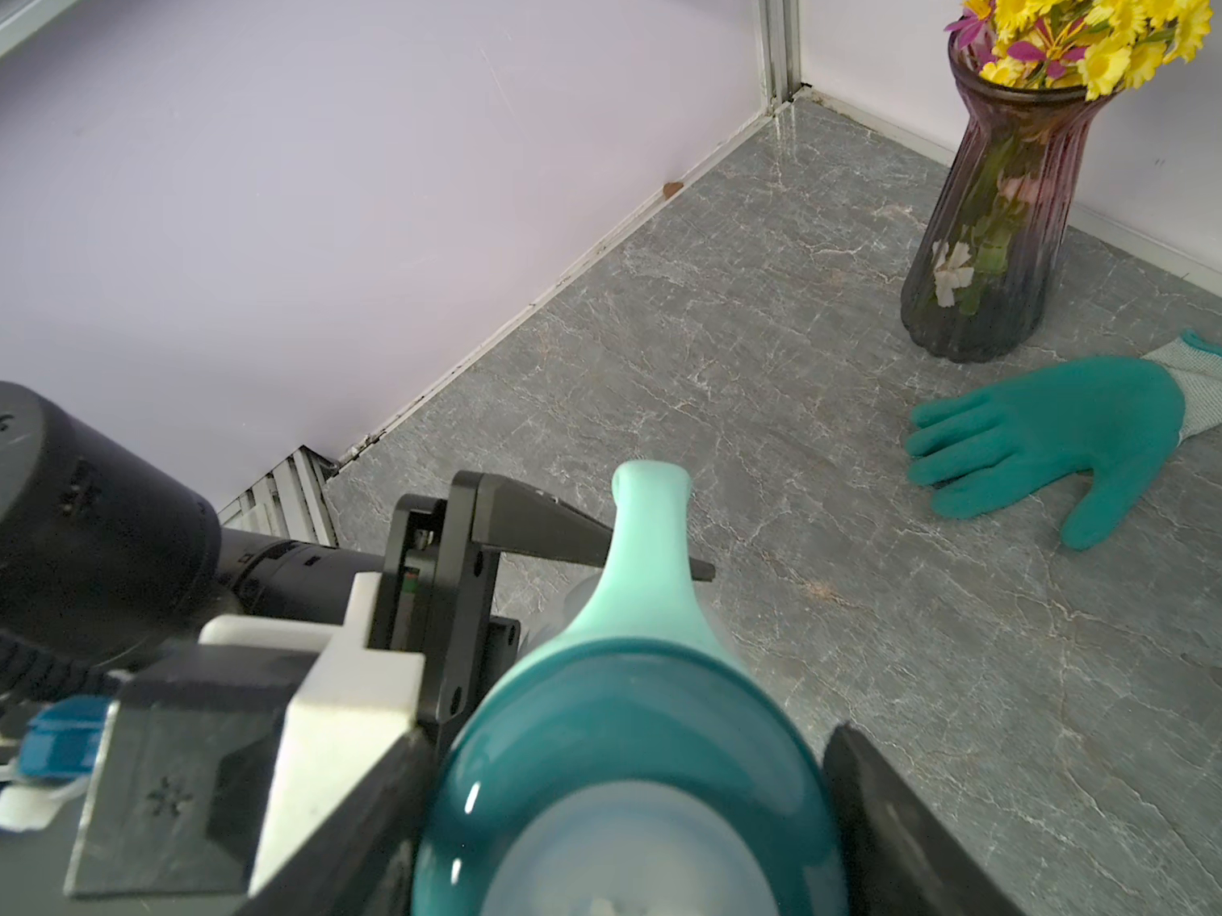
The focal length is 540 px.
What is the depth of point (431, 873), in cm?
7.4
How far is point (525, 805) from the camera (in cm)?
7.2
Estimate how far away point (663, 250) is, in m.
0.600
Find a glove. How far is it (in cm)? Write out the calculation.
Pixel: (1105, 417)
Opposite edges: (1072, 362), (1119, 521)
Size in pixels = sqrt((1119 - 1072)^2 + (521 - 362)^2) = 166 px
Actual size: about 11.5 cm
Depth = focal length * actual size / size in pixels = 540 * 11.5 / 166 = 37.4 cm
